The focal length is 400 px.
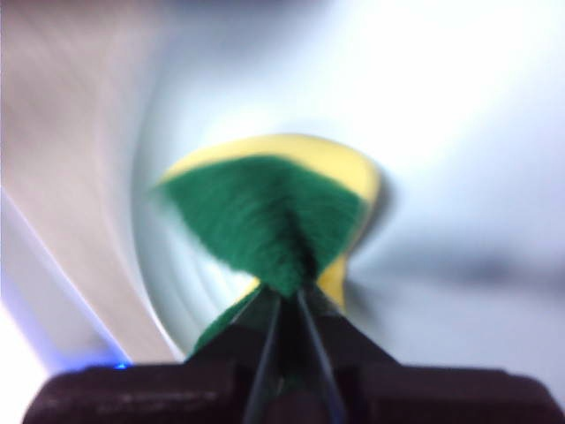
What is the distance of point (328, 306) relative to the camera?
110 millimetres

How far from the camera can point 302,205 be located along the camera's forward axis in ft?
0.54

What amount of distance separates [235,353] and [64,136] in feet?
0.91

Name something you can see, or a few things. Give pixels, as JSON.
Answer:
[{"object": "cloth", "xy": [264, 217]}]

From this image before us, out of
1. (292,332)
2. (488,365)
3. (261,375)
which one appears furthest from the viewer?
(488,365)

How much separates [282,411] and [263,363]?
0.02m

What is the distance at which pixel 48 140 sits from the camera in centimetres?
30.0

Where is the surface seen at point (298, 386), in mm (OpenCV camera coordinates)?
(3, 49, 111)

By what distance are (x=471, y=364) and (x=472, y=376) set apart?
0.14 m

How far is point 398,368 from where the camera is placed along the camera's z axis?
59 mm

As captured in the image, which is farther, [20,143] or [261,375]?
[20,143]

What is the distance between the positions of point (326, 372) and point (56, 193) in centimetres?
27.9

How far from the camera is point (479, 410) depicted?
0.05 meters

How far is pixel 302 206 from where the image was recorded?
0.538 feet

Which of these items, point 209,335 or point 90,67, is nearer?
point 209,335

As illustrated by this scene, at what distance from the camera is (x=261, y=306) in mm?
107

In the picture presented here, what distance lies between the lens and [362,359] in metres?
0.08

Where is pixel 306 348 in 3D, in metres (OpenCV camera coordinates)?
(0.004, 0.035, 0.101)
